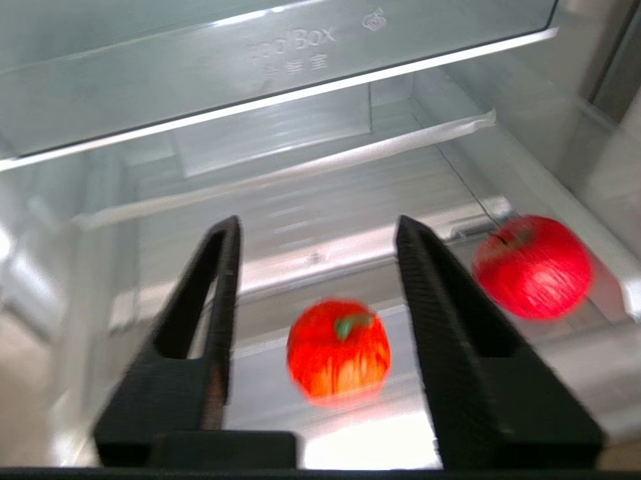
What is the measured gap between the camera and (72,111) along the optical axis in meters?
0.303

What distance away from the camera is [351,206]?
49.1 cm

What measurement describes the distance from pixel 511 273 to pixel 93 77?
0.345m

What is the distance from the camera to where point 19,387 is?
11.31 inches

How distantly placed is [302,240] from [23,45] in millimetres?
299

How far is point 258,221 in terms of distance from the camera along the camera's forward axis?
478 millimetres

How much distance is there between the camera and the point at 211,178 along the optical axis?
54.0cm

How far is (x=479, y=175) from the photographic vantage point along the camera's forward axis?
49.7 centimetres

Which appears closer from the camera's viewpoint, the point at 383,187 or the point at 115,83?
the point at 115,83

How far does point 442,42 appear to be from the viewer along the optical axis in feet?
1.117

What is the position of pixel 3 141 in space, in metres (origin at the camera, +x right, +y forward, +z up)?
(-0.239, 0.306, 0.074)

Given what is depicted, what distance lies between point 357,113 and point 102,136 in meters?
0.347

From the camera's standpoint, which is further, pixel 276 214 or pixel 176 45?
pixel 276 214

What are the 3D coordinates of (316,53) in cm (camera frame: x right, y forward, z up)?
(-0.4, 33.4, 14.4)

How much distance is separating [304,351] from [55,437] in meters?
0.191

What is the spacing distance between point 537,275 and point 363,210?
0.646 ft

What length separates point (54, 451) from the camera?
29.8 cm

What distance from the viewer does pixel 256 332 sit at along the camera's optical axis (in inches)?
17.72

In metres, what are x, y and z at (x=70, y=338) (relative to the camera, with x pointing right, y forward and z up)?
(-0.218, 0.359, -0.086)

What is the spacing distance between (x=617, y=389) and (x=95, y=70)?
1.517 ft

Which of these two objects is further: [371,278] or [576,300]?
[371,278]
